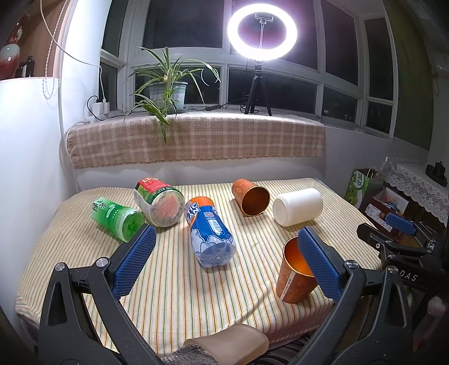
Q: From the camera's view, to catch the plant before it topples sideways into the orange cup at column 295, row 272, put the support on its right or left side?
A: right
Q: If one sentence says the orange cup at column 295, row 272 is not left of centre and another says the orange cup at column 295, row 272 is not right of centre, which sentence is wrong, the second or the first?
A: the second
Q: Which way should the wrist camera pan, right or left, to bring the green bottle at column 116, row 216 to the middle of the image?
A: left
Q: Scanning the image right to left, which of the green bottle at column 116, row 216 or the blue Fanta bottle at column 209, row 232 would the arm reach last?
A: the green bottle
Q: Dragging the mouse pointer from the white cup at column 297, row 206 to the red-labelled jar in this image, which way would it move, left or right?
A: left
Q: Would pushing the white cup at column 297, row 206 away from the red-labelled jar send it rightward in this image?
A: yes
